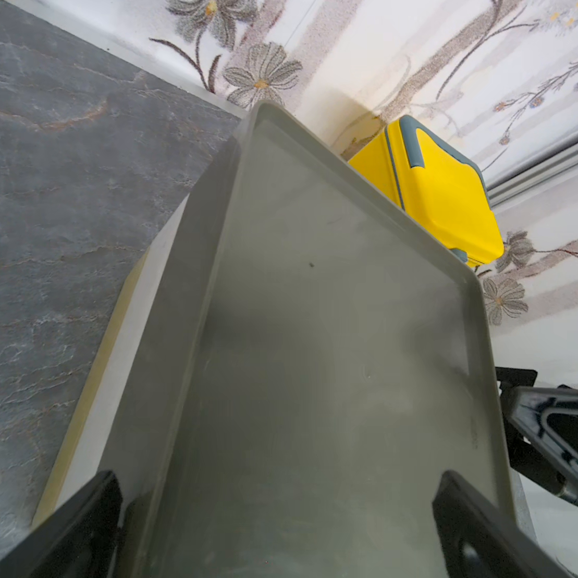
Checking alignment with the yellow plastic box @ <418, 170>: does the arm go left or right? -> right
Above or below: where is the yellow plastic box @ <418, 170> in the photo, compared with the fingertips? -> above
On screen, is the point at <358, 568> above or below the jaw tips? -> below
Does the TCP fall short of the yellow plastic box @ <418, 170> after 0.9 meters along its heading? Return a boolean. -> false
